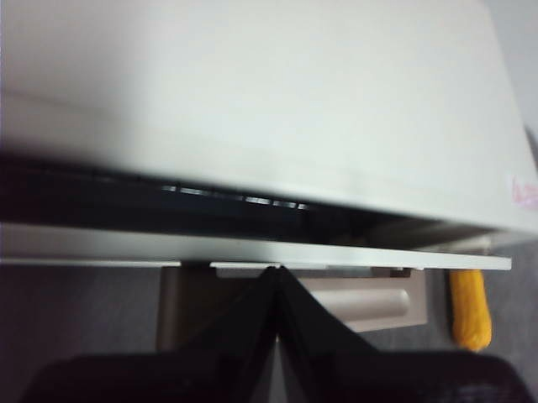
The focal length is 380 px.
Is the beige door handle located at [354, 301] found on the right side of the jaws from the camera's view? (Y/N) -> Y
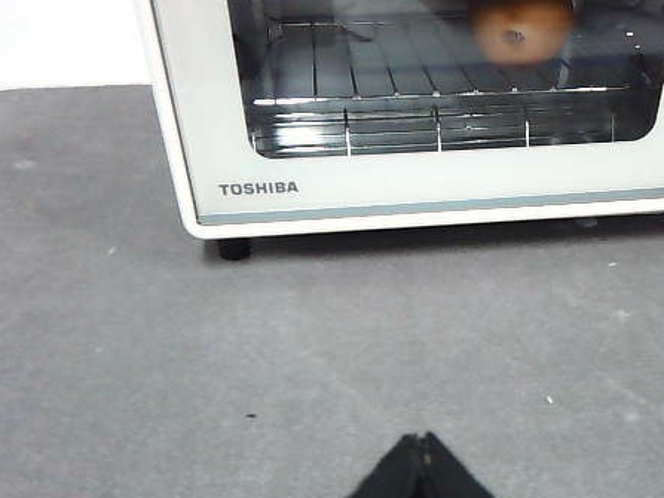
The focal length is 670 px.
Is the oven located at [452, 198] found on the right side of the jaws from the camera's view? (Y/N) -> Y
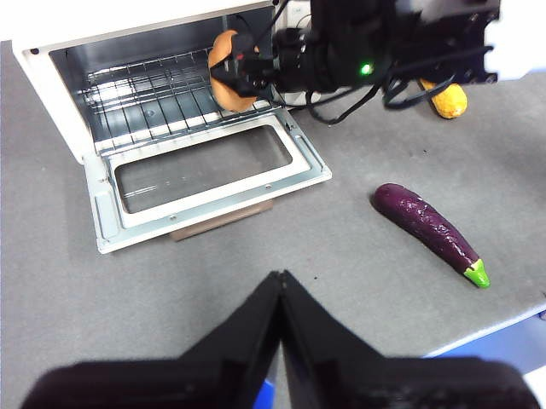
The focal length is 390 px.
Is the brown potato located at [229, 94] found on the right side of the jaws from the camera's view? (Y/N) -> N
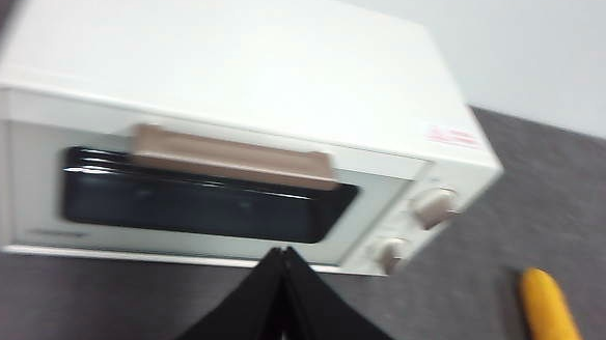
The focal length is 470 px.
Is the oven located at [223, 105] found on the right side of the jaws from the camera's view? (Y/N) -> N
